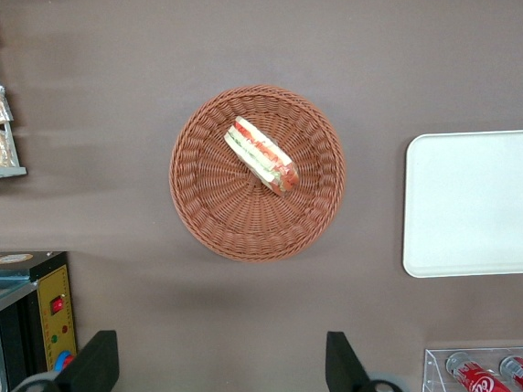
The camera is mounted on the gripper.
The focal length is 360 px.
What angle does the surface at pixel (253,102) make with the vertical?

32°

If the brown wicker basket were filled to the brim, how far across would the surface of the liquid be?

0.28 m

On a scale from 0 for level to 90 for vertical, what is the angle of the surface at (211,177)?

1°

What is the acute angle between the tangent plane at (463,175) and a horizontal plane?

0°

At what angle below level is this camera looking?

84°

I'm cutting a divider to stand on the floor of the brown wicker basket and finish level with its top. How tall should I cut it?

0.05 m

